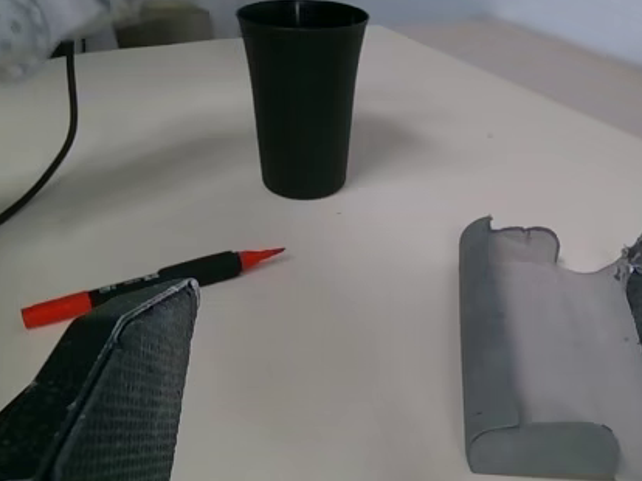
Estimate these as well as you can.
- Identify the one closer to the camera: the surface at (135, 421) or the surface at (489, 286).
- the surface at (135, 421)
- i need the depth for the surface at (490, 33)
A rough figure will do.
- 80 cm
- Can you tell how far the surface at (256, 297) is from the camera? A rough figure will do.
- 32 cm
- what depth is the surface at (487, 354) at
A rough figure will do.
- 25 cm
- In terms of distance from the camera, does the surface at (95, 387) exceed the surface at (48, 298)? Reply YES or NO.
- NO
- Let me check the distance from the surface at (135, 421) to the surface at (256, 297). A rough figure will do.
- 25 cm
